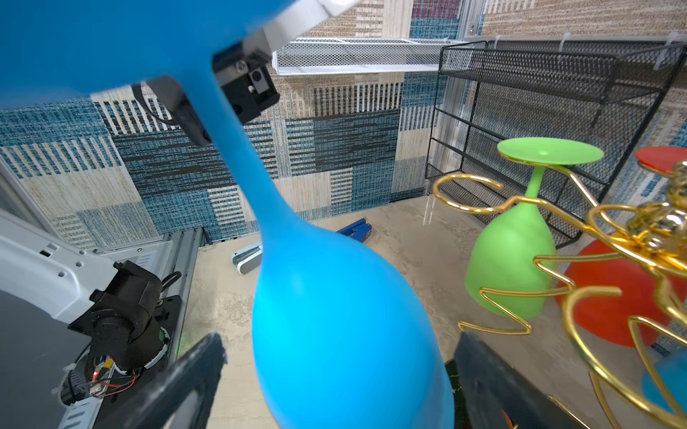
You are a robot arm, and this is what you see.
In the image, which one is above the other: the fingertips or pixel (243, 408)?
the fingertips
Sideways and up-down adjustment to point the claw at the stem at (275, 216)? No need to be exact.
left by 1in / up by 2in
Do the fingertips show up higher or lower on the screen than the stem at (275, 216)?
lower
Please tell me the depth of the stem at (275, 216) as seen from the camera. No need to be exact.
~3in
